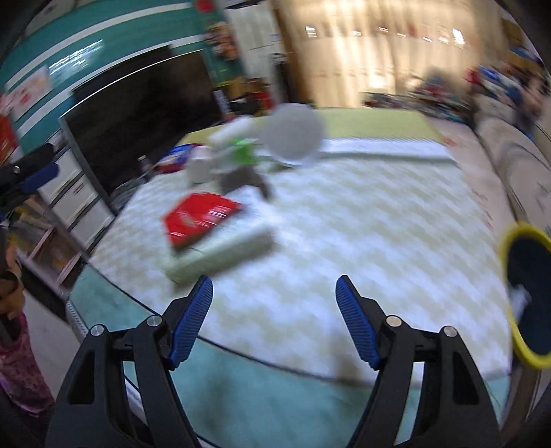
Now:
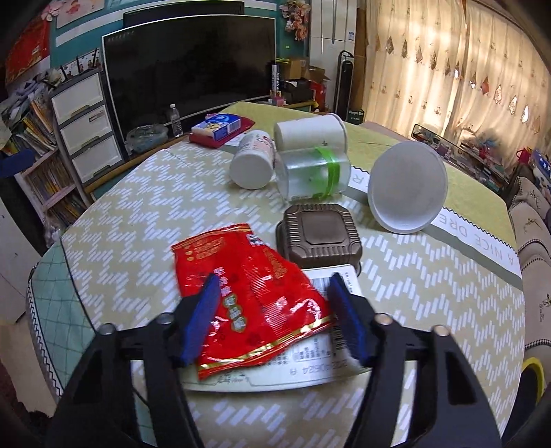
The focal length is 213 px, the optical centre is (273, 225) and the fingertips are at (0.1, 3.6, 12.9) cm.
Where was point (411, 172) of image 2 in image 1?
[291, 125]
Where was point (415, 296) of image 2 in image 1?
[318, 194]
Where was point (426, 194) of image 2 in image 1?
[308, 134]
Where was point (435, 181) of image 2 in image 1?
[312, 123]
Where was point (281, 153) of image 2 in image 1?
[217, 153]
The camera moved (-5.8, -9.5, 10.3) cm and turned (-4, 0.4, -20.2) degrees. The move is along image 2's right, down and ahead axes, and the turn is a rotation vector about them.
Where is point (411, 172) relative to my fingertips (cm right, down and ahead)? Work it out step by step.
Same point in image 1: (291, 125)
Lens distortion: too large to triangulate
Depth by eye ≈ 16.8 cm
Right of the camera ≈ 13.2 cm
Down from the camera ≈ -5.1 cm
Offset = (right, down, depth) − fingertips = (13.2, -5.1, 16.8) − (0.1, 3.6, 12.9) = (13.1, -8.7, 3.9) cm
Between the fingers? no
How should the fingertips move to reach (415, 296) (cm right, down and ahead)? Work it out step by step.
Same point in image 1: (318, 194)
Lens distortion: too large to triangulate
Depth by eye ≈ 14.6 cm
Right of the camera ≈ 12.3 cm
Down from the camera ≈ 6.2 cm
Offset = (right, down, depth) − fingertips = (12.3, 6.2, 14.6) − (0.1, 3.6, 12.9) = (12.2, 2.6, 1.7) cm
Between the fingers? no
